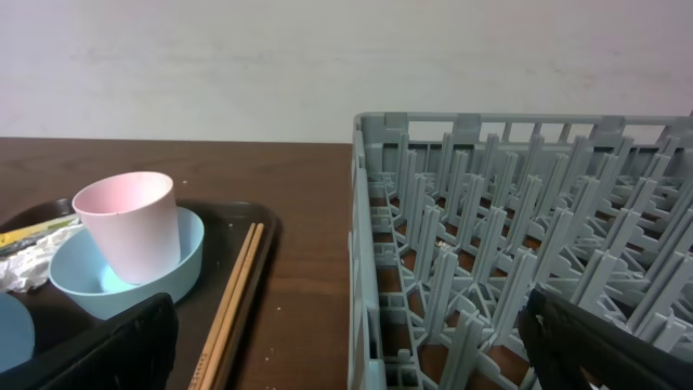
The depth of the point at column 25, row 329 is 226 mm.
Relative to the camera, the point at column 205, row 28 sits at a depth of 525 mm.
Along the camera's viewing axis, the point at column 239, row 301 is 305 mm out.
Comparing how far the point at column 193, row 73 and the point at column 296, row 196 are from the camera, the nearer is the point at column 296, row 196.
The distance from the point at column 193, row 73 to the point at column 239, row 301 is 410 mm.
